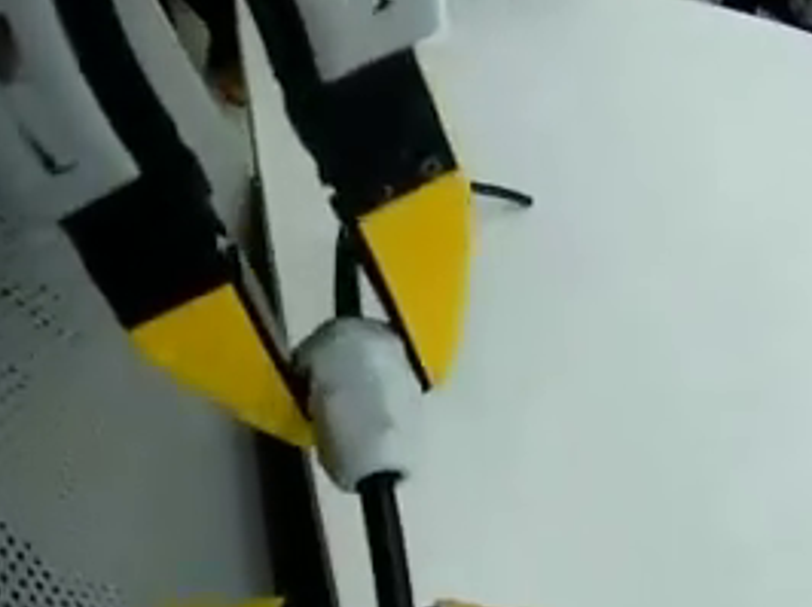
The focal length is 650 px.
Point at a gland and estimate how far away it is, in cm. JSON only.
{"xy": [352, 404], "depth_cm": 10.5}
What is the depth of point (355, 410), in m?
0.104
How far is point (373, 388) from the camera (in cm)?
10.6
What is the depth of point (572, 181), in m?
0.379
